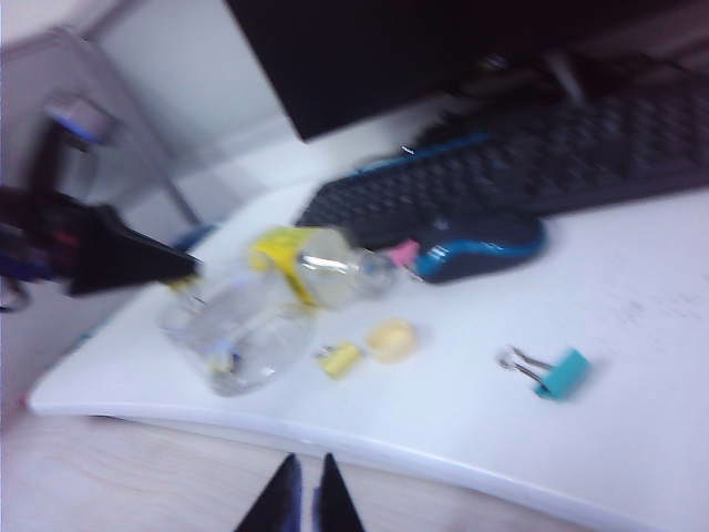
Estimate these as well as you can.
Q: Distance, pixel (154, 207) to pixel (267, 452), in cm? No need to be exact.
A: Roughly 73 cm in a straight line.
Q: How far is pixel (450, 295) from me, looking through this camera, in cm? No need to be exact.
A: Depth: 36 cm.
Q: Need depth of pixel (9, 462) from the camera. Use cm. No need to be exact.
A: Roughly 60 cm from the viewpoint.
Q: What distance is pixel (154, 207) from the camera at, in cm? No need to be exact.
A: Roughly 100 cm.
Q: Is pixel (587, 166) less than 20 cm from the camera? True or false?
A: false
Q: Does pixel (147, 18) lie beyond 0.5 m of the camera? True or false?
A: true
